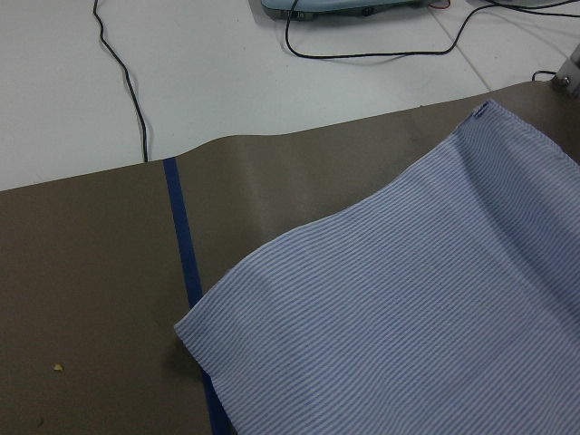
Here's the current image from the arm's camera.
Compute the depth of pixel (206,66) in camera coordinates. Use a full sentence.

Pixel (206,66) is at a depth of 554 millimetres.

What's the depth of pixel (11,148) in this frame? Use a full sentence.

Pixel (11,148) has a depth from the camera of 476 millimetres.

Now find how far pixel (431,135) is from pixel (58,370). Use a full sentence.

The 3D distance between pixel (58,370) and pixel (431,135) comes to 331 millimetres.

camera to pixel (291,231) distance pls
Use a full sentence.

Pixel (291,231) is at a depth of 255 millimetres.

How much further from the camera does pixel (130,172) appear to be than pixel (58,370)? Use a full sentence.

Pixel (130,172) sits deeper in the scene than pixel (58,370), by 77 millimetres.

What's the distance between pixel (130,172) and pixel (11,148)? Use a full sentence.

The actual distance between pixel (130,172) and pixel (11,148) is close to 241 millimetres.

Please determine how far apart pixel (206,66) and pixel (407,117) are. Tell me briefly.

Straight-line distance, pixel (206,66) to pixel (407,117): 301 millimetres.

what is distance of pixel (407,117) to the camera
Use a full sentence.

The distance between the lens and pixel (407,117) is 374 millimetres.

